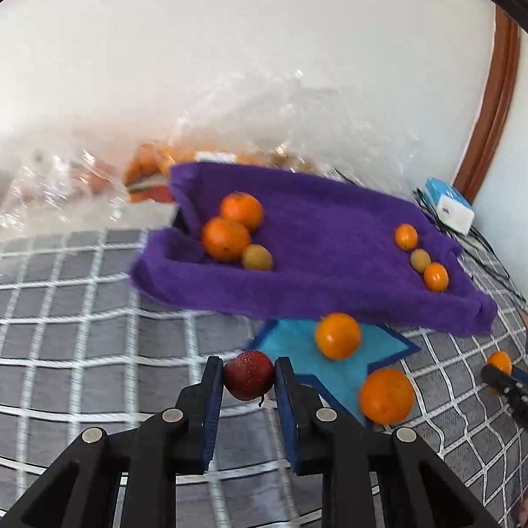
How far away does the bigger orange at (385, 397) sit from the point where this was shot (mm)? Roughly is fine. Answer in JSON. -> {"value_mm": 142}
Can the hand, opened 50 mm, get around the red fruit? Answer in JSON. -> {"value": true}
Could you figure out which of the purple towel and the red fruit is farther away? Answer in JSON. -> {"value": "purple towel"}
